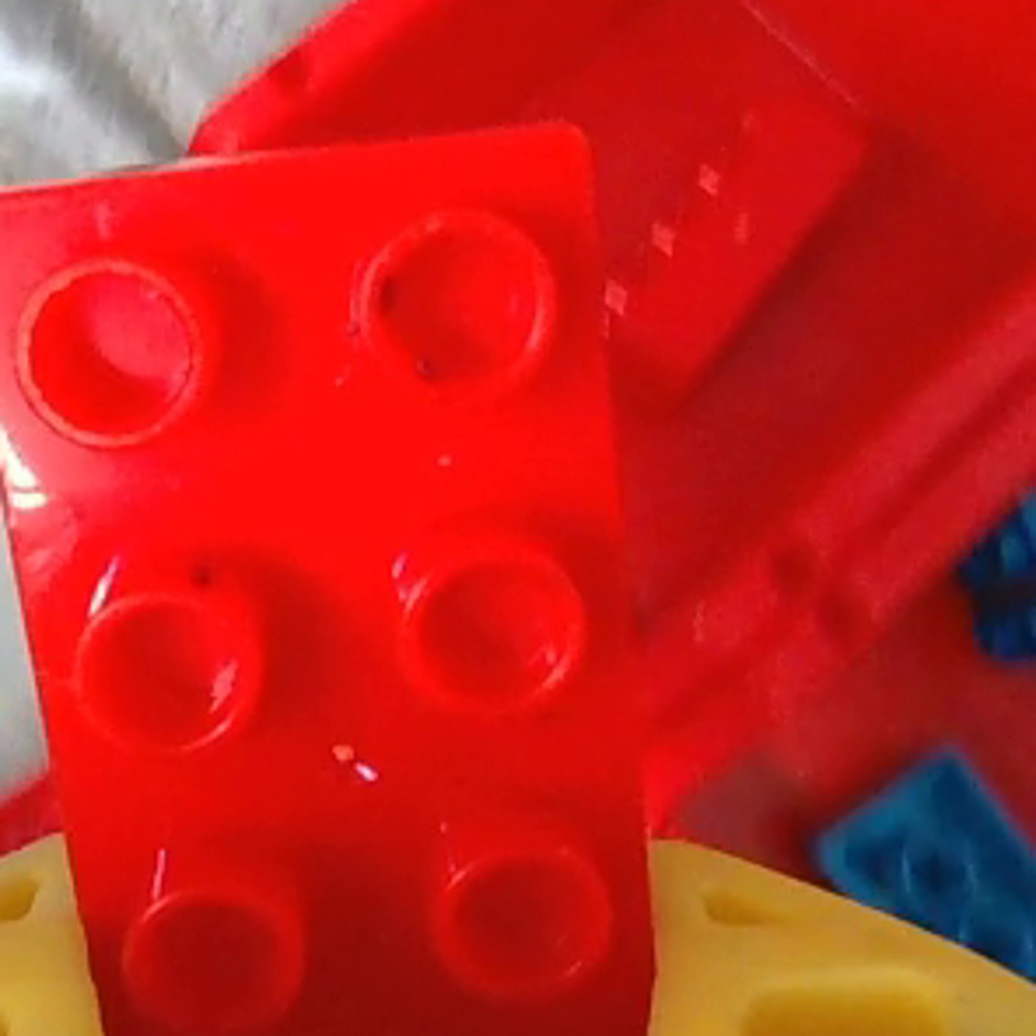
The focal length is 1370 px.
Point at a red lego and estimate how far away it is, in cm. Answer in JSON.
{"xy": [299, 383], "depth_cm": 6.7}
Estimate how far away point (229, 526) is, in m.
0.068
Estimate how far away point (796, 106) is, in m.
0.276
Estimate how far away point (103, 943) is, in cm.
7.5
